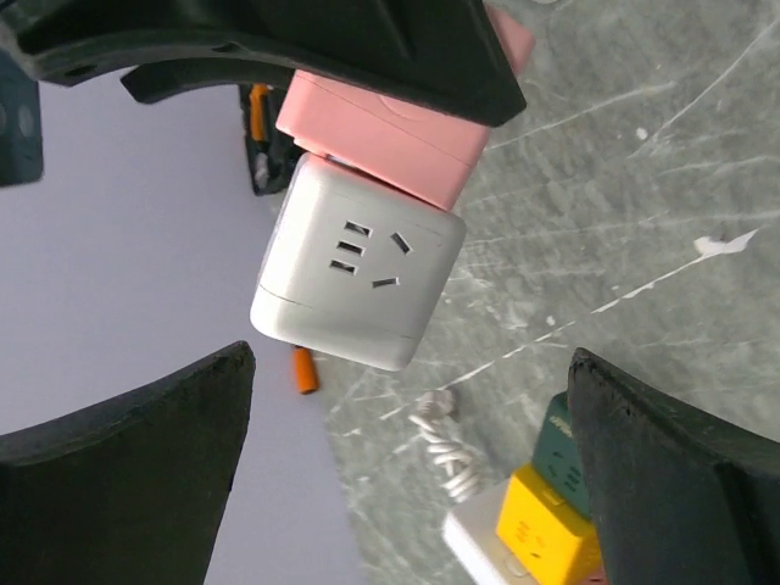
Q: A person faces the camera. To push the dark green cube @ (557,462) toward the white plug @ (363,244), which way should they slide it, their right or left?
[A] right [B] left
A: A
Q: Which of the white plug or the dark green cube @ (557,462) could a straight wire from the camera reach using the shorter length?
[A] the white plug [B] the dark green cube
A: A
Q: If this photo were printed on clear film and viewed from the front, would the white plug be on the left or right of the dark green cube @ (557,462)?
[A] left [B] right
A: A
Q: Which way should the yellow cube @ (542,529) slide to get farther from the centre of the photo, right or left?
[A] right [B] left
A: A
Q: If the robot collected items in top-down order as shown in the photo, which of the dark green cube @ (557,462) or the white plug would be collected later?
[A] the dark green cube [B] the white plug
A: A
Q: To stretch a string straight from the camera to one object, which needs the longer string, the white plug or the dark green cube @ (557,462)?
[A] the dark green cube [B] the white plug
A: A
